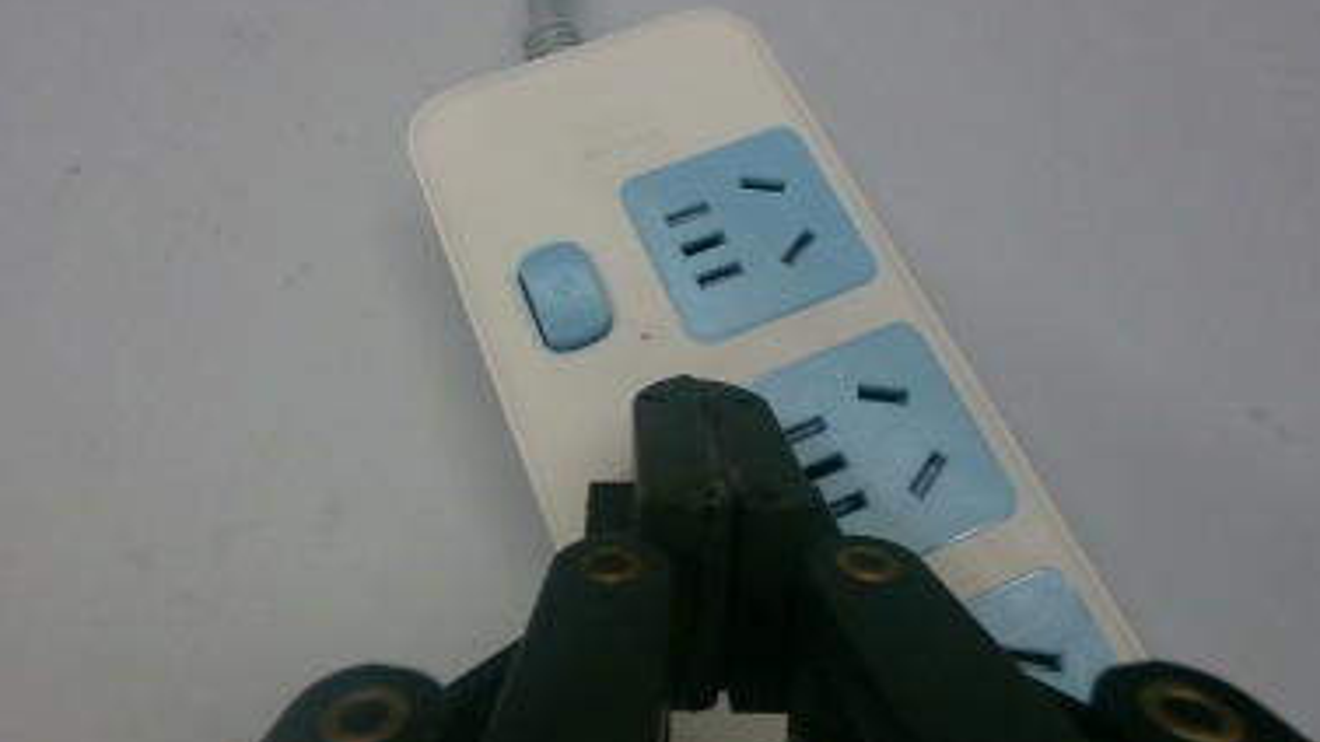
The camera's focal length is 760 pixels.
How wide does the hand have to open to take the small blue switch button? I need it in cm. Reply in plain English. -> Around 1.1 cm, I'd say.
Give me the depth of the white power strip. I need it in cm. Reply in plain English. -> Somewhere near 12.6 cm.
